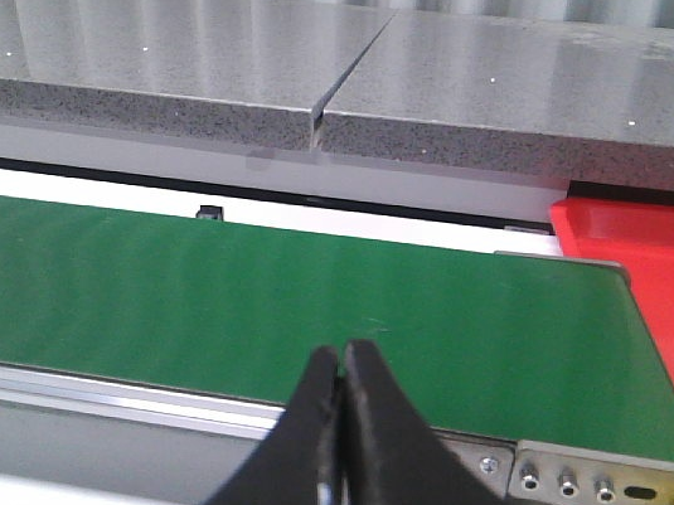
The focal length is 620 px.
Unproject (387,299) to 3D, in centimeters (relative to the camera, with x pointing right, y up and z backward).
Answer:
(2.7, -2.5, -33.2)

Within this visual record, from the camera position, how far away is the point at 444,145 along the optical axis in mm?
518

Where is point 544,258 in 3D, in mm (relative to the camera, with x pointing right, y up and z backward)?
(125, -4, -375)

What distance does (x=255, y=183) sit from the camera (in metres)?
0.59

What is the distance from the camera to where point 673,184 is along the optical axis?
1.633 ft

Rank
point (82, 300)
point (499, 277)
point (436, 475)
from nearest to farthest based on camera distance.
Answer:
1. point (436, 475)
2. point (82, 300)
3. point (499, 277)

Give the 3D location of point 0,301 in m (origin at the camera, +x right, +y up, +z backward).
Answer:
(-0.169, -0.024, -0.317)

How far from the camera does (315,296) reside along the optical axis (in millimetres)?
330

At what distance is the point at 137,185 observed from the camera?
599 mm

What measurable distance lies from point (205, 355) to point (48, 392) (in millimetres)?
69

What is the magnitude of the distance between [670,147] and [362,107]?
24.8 centimetres

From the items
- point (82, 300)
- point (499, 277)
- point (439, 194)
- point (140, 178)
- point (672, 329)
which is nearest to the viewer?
point (82, 300)

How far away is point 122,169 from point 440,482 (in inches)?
23.15

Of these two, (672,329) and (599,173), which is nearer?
(672,329)

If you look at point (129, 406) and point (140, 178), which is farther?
point (140, 178)

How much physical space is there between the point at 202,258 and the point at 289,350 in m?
0.10

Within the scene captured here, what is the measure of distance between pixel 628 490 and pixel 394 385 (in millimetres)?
194

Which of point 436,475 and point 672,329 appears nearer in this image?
point 436,475

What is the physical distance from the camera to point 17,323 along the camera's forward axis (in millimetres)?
302

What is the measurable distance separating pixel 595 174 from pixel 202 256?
330 mm

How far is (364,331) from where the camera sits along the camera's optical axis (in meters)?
0.31

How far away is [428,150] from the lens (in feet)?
1.72

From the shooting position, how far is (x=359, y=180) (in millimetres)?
565
